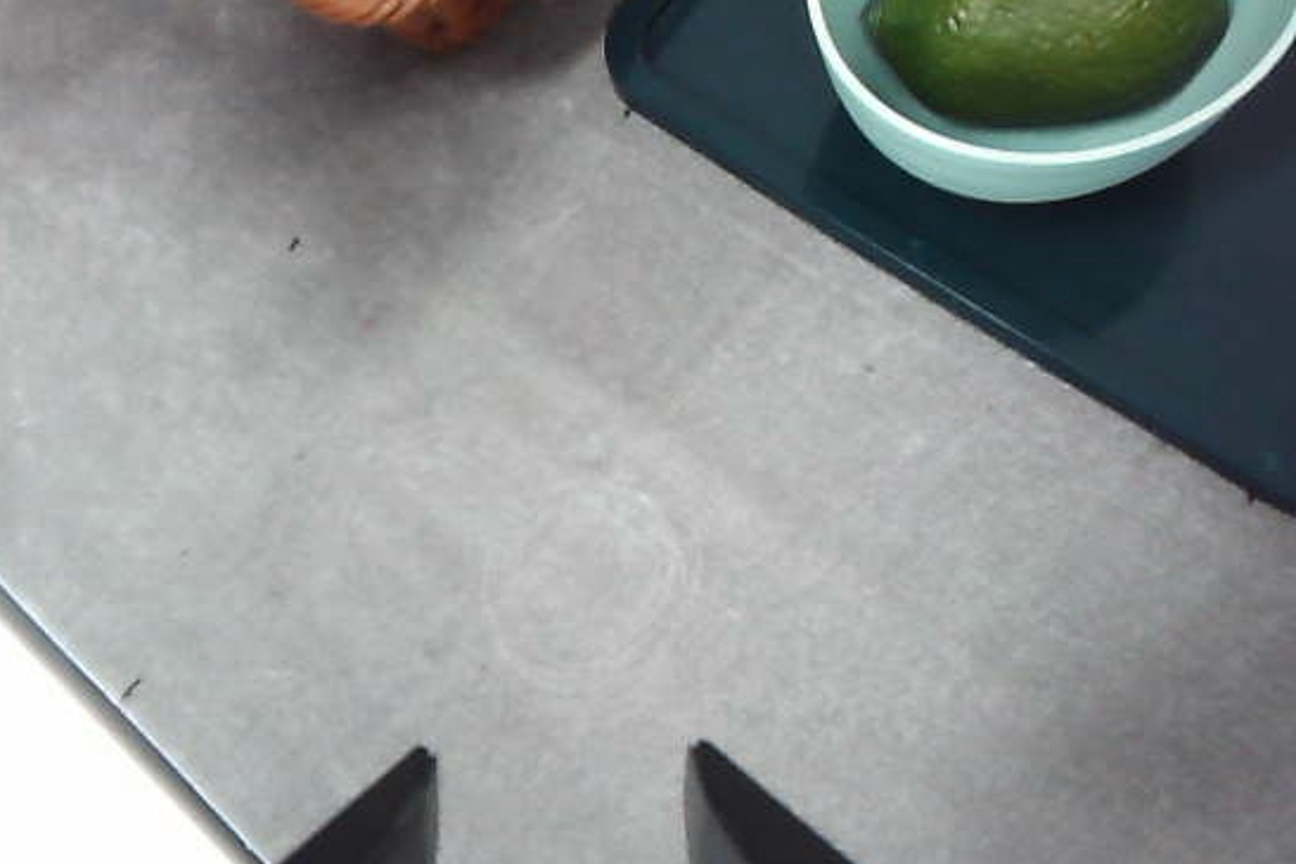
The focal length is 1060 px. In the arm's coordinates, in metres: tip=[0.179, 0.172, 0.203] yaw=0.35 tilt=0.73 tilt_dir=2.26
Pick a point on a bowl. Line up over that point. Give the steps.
Bowl: pixel (965, 169)
Going straight down, the gripper lands at: (743, 835)
Offset right in the picture ≈ 0.068 m
Offset up in the picture ≈ 0.161 m
Picture right, in the arm's axes = (cos(yaw), sin(yaw)) = (cos(0.35), sin(0.35)) = (0.939, 0.343)
Picture up, in the arm's axes = (-sin(yaw), cos(yaw)) = (-0.343, 0.939)
Move = offset right × picture right + offset up × picture up = 0.068 × (0.939, 0.343) + 0.161 × (-0.343, 0.939) = (0.009, 0.175) m
Target = tip + move = (0.179, 0.172) + (0.009, 0.175) = (0.188, 0.347) m
Distance to move = √(0.009² + 0.175²) = 0.175 m
Lined up before moving (within 0.02 m)? 0.175 ≥ 0.02, so no
